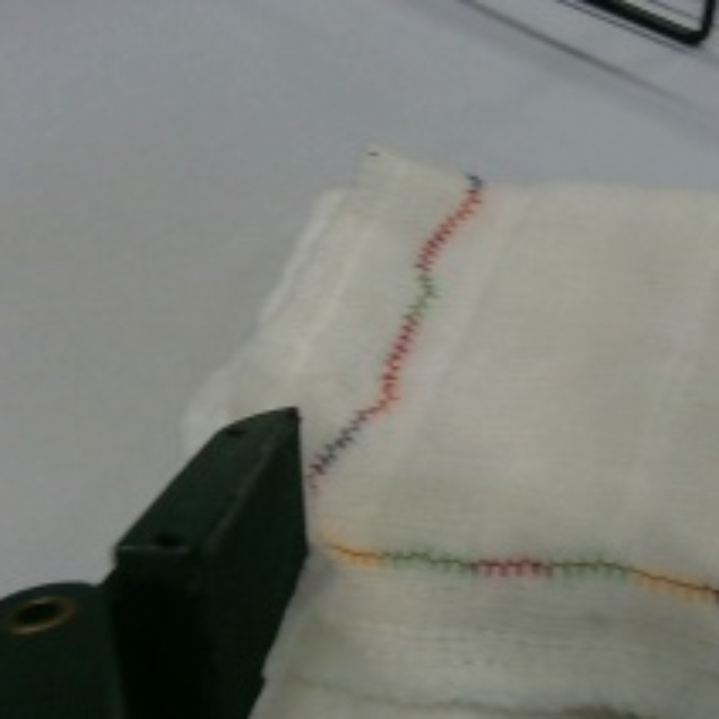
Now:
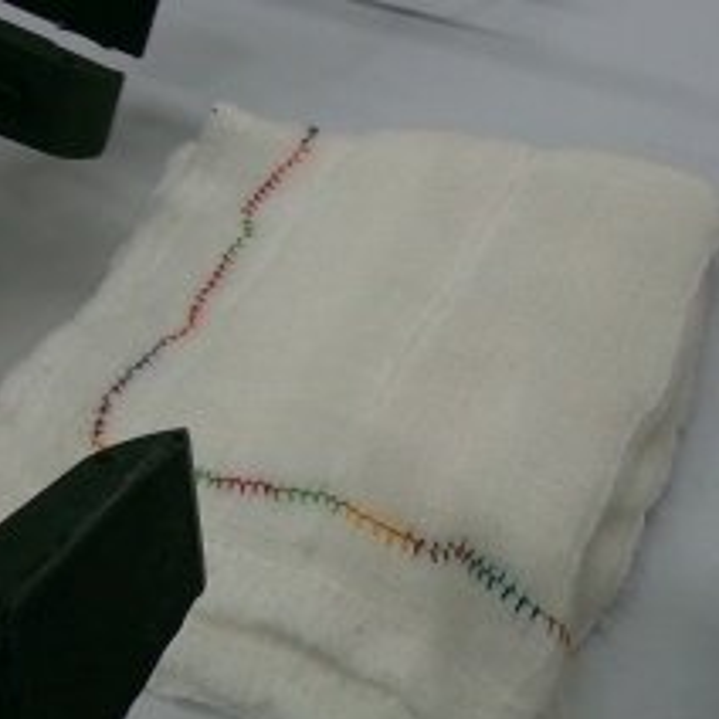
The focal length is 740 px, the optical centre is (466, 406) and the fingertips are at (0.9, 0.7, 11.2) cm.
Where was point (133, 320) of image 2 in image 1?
[318, 384]
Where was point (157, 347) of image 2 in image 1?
[357, 422]
